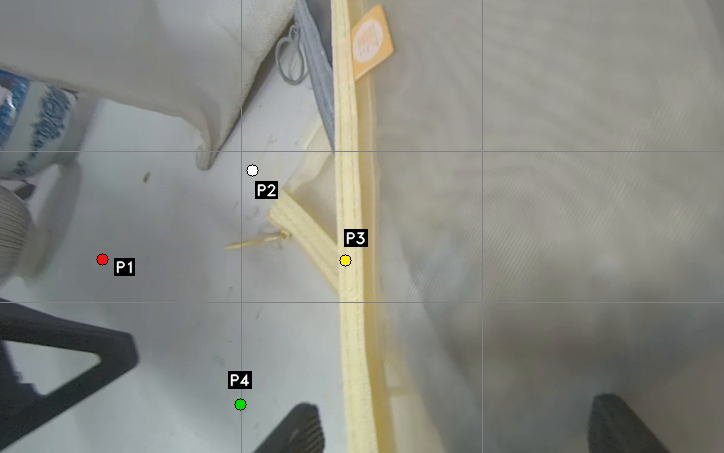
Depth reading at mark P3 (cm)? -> Close to 13.5 centimetres.
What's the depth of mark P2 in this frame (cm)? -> Mark P2 sits about 24.1 centimetres away.
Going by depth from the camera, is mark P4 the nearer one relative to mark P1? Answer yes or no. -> Yes.
